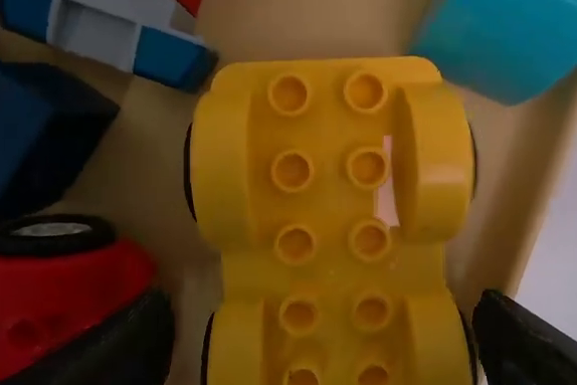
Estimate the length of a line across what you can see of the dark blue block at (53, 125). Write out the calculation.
True size ≈ 3.4 cm
Edges: (53, 66), (53, 202)
Size in pixels = 202 - 66 = 136 px
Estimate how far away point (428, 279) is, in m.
0.08
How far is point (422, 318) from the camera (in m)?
0.08
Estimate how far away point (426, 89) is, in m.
0.08
